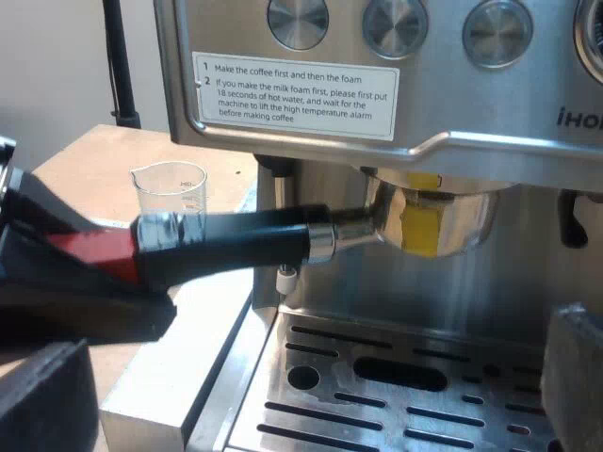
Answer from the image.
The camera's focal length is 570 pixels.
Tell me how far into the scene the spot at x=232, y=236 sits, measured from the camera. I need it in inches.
9.5

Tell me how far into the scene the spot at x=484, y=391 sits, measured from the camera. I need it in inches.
13.3

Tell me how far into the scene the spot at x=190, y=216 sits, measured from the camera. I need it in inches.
9.6

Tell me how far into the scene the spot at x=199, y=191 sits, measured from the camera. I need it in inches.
16.8

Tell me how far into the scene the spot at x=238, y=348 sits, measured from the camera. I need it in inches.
14.5

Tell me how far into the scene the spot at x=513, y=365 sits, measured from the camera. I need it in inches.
14.0

